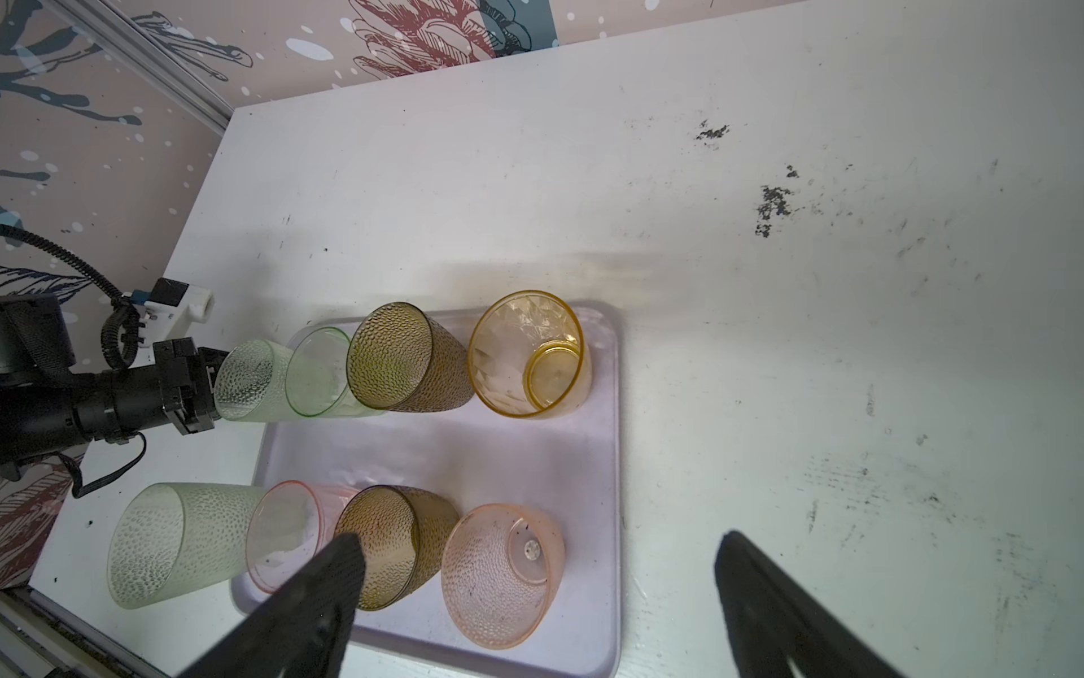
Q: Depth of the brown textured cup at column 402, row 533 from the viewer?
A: approximately 26.9 centimeters
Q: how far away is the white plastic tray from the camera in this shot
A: approximately 31.2 centimeters
